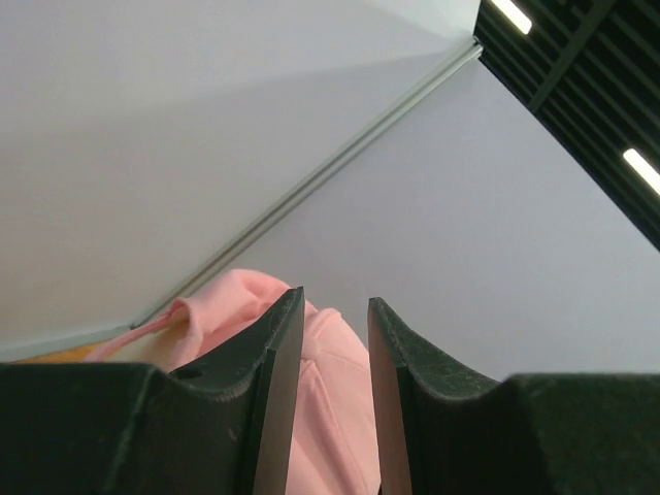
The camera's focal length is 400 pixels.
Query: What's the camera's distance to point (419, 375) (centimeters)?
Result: Maybe 7.4 cm.
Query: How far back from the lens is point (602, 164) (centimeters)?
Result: 256.7 cm, roughly.
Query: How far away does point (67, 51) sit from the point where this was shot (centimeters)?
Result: 30.2 cm.
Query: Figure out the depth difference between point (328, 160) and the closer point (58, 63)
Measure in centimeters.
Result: by 53.6 cm
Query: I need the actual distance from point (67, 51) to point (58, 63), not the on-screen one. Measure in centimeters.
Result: Somewhere around 1.3 cm.
